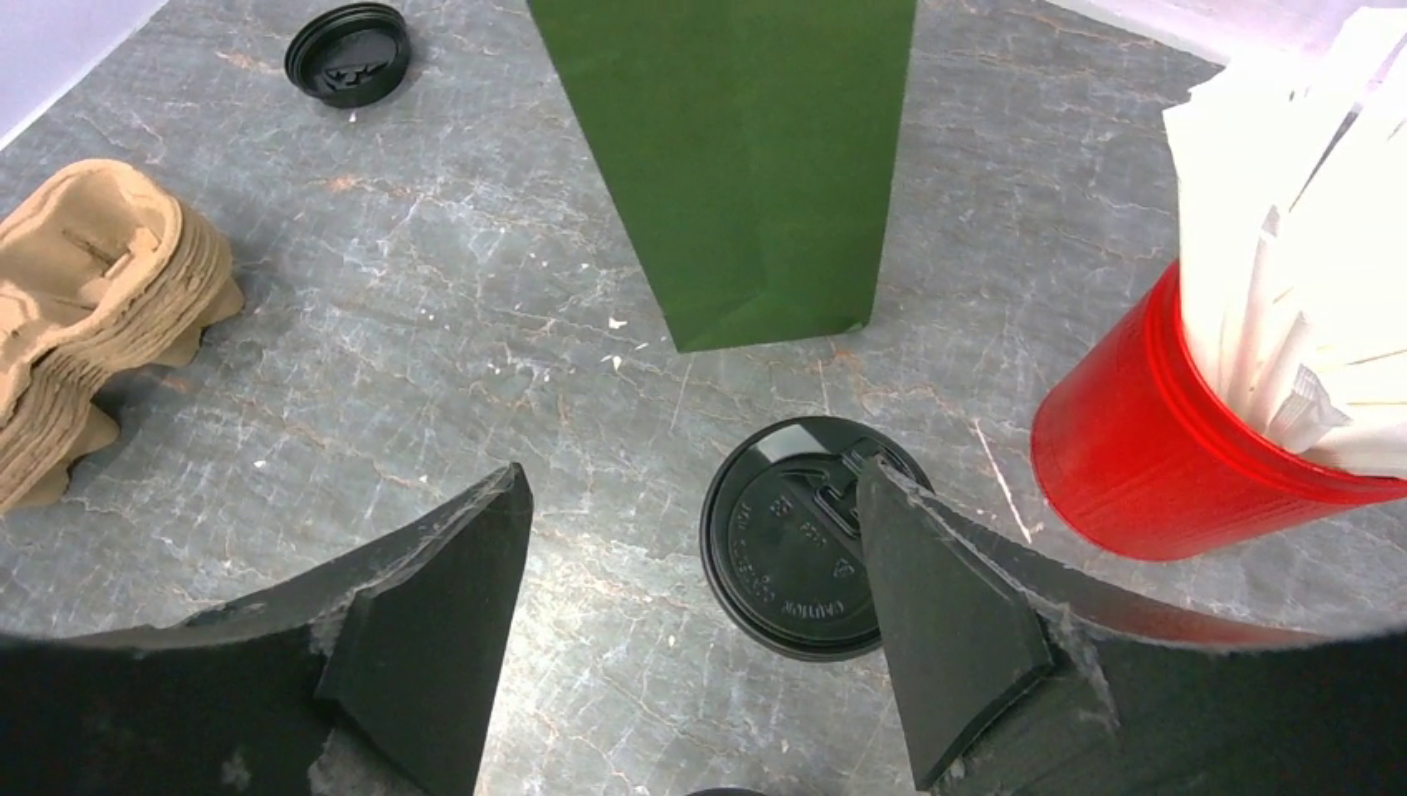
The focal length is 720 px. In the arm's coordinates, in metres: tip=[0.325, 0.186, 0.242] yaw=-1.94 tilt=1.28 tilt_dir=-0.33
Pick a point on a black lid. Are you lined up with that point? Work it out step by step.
Black lid: at (778, 529)
Going straight down, the gripper lands at: (729, 569)
Gap right in the image ≈ 0.018 m
Gap up in the image ≈ 0.014 m
Image right, in the arm's axes = (cos(yaw), sin(yaw)) = (cos(-1.94), sin(-1.94)) = (-0.361, -0.933)
Image up, in the arm's axes = (-sin(yaw), cos(yaw)) = (0.933, -0.361)
Move = gap right × image right + gap up × image up = 0.018 × (-0.361, -0.933) + 0.014 × (0.933, -0.361) = (0.007, -0.022) m
Goal = tip + move = (0.325, 0.186) + (0.007, -0.022) = (0.332, 0.164) m
Distance to move = √(0.007² + (-0.022)²) = 0.023 m
Lined up (within 0.02 m)? 0.023 ≥ 0.02, so no
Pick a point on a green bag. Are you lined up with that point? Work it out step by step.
Green bag: at (735, 95)
Going straight down, the gripper lands at: (729, 569)
Gap right in the image ≈ 0.009 m
Gap up in the image ≈ 0.145 m
Image right, in the arm's axes = (cos(yaw), sin(yaw)) = (cos(-1.94), sin(-1.94)) = (-0.361, -0.933)
Image up, in the arm's axes = (-sin(yaw), cos(yaw)) = (0.933, -0.361)
Move = gap right × image right + gap up × image up = 0.009 × (-0.361, -0.933) + 0.145 × (0.933, -0.361) = (0.132, -0.061) m
Goal = tip + move = (0.325, 0.186) + (0.132, -0.061) = (0.457, 0.125) m
Distance to move = √(0.132² + (-0.061)²) = 0.145 m
Lined up (within 0.02 m)? 0.145 ≥ 0.02, so no
